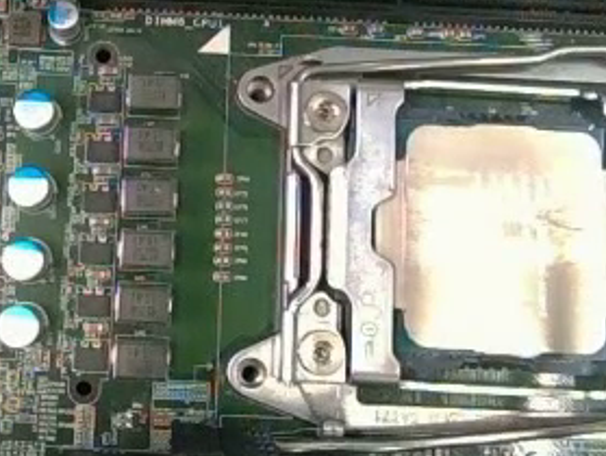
- depth of the surface at column 233, row 174: 175mm
- the surface at column 174, row 179 distance to camera: 171mm
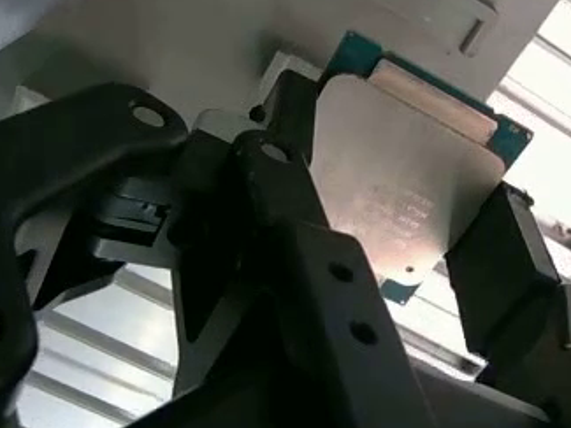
- depth of the surface at column 434, row 370: 88mm
- the surface at column 9, row 313 distance to camera: 68mm
